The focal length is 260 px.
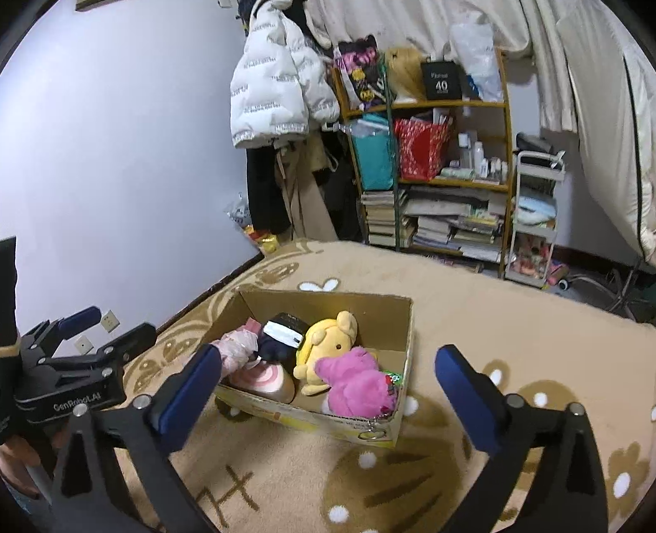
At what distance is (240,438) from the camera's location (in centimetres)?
27.7

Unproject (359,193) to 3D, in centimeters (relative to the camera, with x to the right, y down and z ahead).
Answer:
(14.8, -34.9, 119.4)

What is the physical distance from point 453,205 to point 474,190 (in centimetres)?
11.7

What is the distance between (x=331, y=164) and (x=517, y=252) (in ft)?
3.26

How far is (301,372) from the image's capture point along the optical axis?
29.3cm

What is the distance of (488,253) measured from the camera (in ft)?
3.17

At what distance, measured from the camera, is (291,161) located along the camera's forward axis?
110.0 cm

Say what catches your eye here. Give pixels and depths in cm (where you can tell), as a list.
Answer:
- cardboard box (407, 330)
- black tissue pack (284, 330): 29.4 cm
- tan rug (497, 330): 32.7 cm
- pink plush (353, 382): 21.8 cm
- yellow plush (326, 344): 29.5 cm

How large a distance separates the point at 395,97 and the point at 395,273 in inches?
32.60

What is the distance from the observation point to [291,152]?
42.41 inches

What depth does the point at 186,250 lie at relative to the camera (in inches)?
45.91

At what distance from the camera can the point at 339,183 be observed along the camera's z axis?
4.075 ft

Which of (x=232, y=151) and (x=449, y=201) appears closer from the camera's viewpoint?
(x=449, y=201)

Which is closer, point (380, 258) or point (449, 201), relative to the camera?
point (380, 258)

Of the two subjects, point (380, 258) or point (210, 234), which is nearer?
point (380, 258)

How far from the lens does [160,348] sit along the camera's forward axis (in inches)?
18.19

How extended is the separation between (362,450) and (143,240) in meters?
1.23

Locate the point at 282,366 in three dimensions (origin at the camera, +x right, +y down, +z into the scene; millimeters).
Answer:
(-58, 127, 306)
